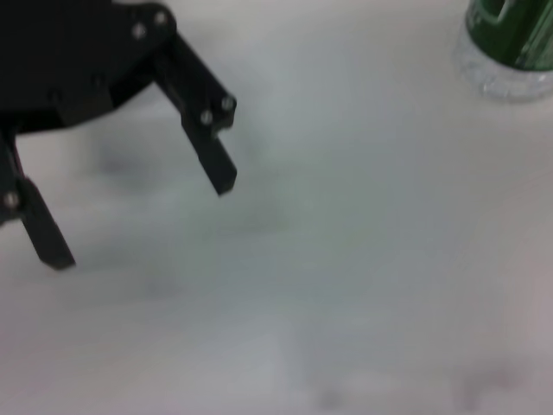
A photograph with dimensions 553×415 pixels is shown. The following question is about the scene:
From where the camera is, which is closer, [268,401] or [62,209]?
[268,401]

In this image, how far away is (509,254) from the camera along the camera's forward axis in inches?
9.55

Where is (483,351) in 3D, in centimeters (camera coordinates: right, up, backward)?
(8.7, -6.2, -22.7)

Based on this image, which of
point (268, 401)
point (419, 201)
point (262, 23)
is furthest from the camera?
point (262, 23)

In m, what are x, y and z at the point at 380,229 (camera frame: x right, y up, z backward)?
(0.047, -0.010, -0.251)

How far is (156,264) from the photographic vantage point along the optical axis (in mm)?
253

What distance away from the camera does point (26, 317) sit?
0.248 metres

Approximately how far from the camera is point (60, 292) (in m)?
0.251

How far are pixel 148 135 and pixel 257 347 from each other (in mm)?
127

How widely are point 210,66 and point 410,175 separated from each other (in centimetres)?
12.7

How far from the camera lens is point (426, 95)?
0.278m

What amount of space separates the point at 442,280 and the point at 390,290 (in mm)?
24

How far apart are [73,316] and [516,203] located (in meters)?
0.215

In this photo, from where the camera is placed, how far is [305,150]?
271mm

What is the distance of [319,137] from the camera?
0.896 feet

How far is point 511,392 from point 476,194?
0.297 ft

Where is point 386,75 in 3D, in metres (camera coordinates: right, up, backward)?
(0.056, 0.072, -0.284)

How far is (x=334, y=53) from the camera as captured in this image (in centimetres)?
29.2

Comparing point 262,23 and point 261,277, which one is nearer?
point 261,277

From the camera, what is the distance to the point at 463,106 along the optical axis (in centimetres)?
27.4

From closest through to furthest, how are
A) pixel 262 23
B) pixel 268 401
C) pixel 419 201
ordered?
pixel 268 401
pixel 419 201
pixel 262 23

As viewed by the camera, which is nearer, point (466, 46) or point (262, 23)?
point (466, 46)
